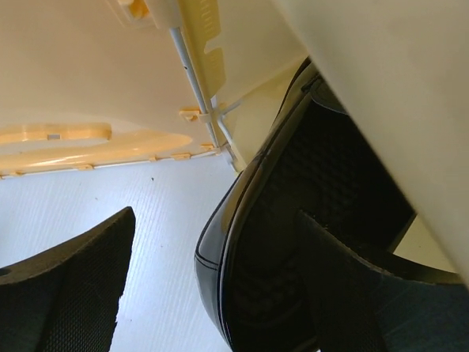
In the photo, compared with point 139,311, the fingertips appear higher.
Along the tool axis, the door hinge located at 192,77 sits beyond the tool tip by 5.2 centimeters.
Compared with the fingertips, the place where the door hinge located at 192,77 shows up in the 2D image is higher.
